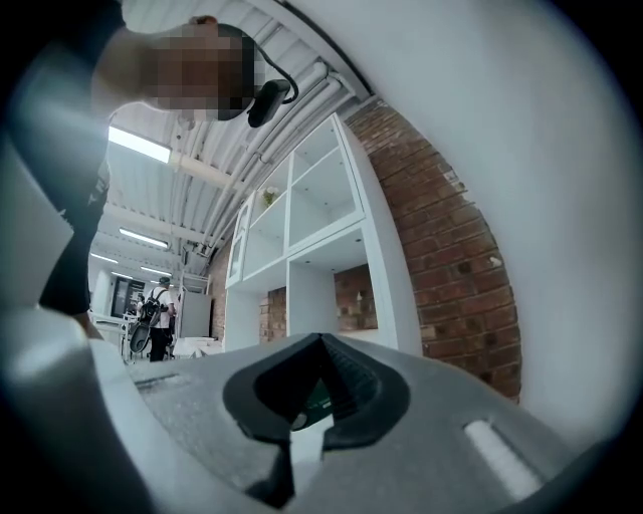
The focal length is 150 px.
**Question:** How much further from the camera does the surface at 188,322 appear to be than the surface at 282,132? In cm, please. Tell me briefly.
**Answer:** Estimated 96.2 centimeters.

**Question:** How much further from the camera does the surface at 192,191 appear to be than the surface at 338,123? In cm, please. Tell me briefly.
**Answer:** Estimated 156.6 centimeters.

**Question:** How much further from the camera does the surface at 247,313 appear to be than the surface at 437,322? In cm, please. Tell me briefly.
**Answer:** Estimated 59.3 centimeters.

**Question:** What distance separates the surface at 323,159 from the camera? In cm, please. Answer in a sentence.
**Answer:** The camera is 53.0 centimeters from the surface at 323,159.

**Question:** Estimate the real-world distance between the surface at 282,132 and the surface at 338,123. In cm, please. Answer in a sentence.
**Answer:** I'd say 99.4 centimeters.

